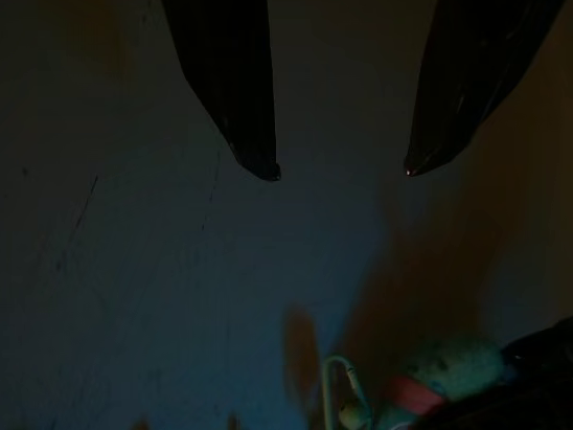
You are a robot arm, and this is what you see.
please estimate depth for the spot at 246,161
9.9cm
Find out if the spot at 435,148 is farther than 20cm from the camera
Answer yes or no.
no
At what distance from the camera does the spot at 505,91 appear?
7.6cm
